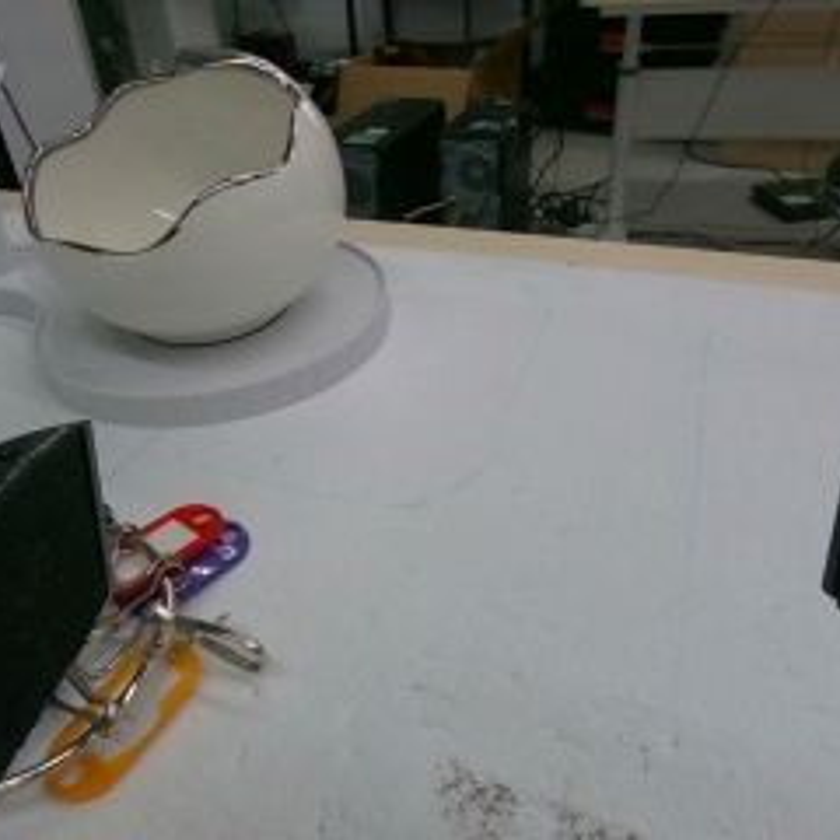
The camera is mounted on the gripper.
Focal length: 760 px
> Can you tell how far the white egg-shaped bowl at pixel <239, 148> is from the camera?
about 355 mm
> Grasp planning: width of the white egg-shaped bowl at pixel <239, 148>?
about 125 mm
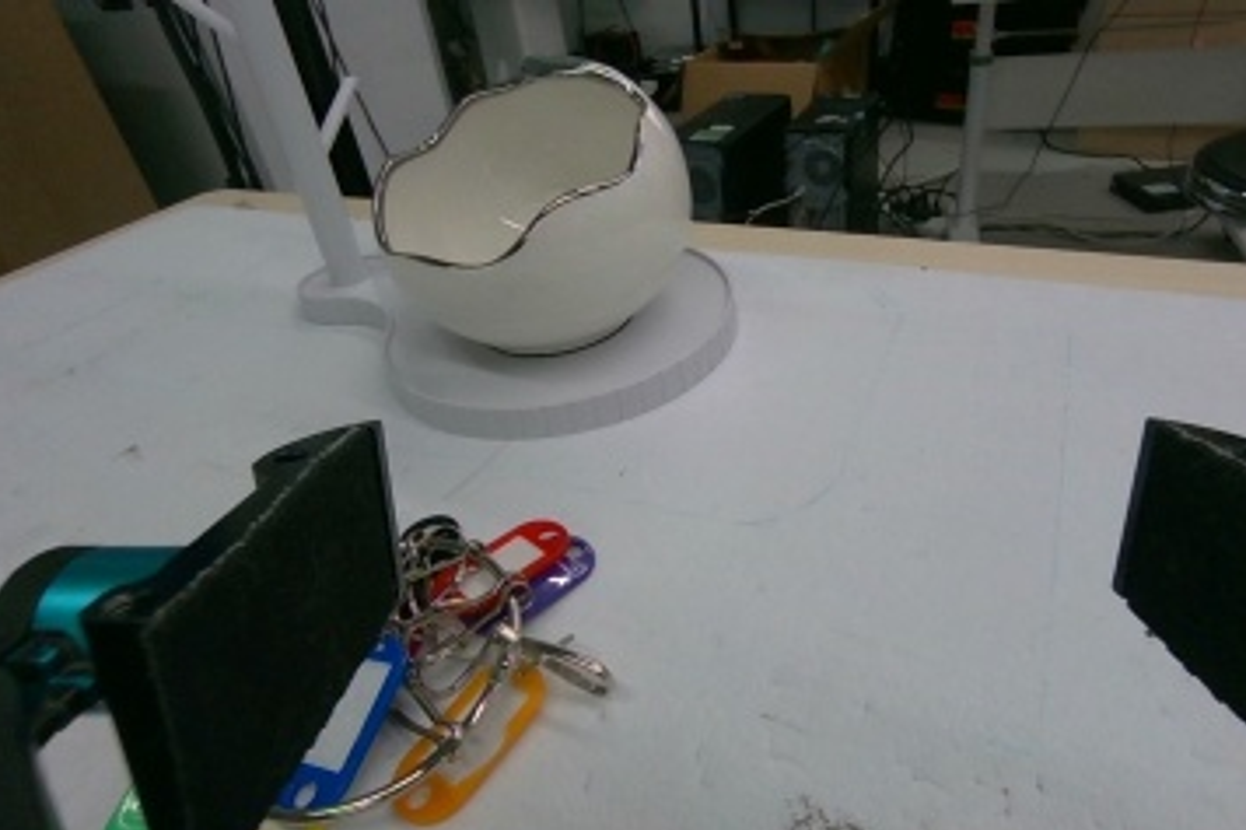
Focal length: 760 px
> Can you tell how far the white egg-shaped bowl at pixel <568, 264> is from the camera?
about 283 mm
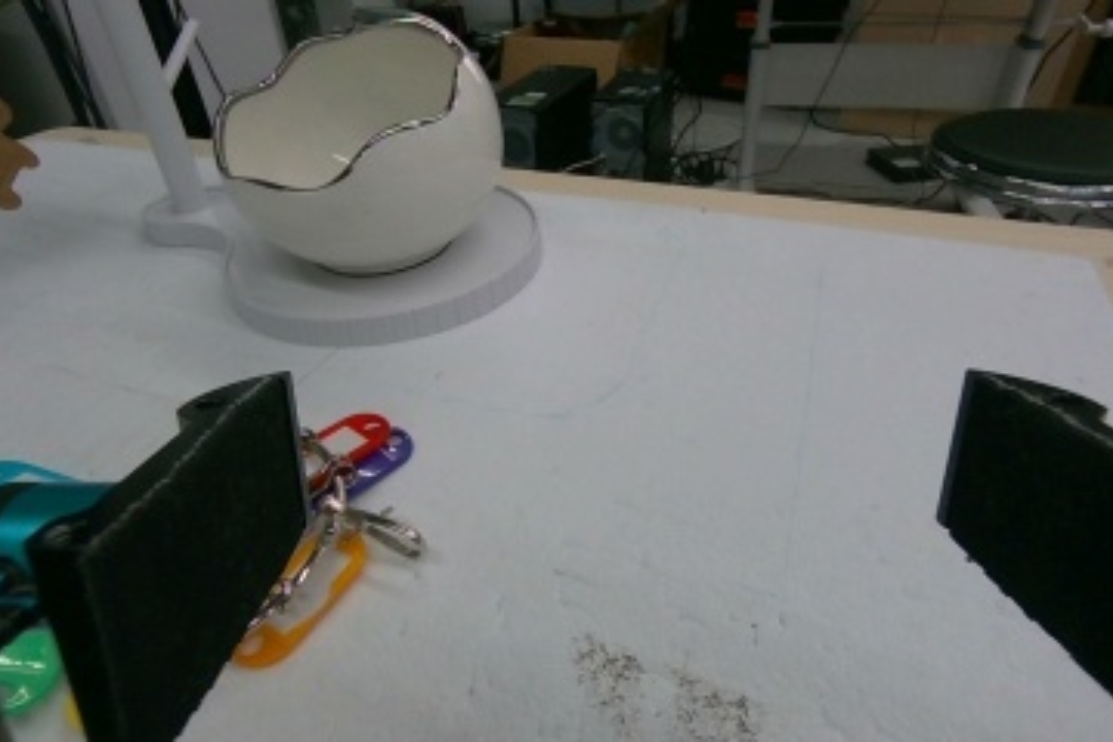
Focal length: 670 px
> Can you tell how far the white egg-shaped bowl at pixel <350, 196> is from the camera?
about 276 mm
